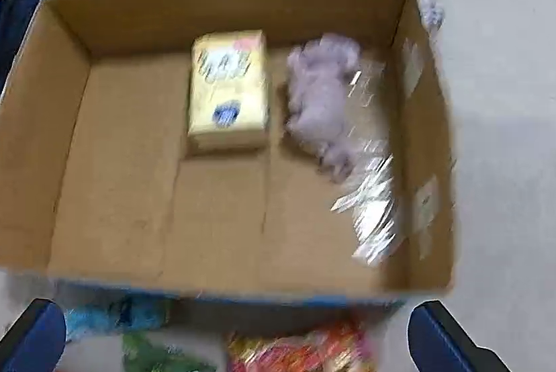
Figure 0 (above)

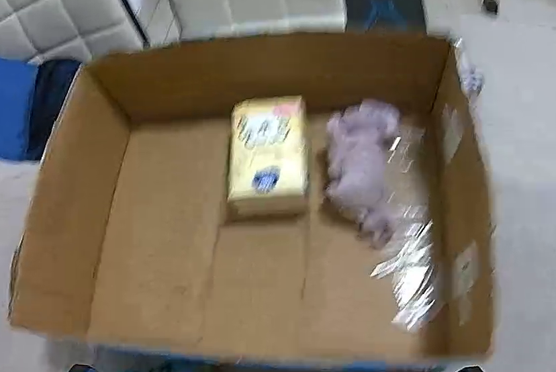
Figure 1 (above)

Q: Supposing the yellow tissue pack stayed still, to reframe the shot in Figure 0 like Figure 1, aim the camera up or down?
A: up
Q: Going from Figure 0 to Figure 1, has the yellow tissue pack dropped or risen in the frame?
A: dropped
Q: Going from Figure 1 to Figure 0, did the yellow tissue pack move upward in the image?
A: yes
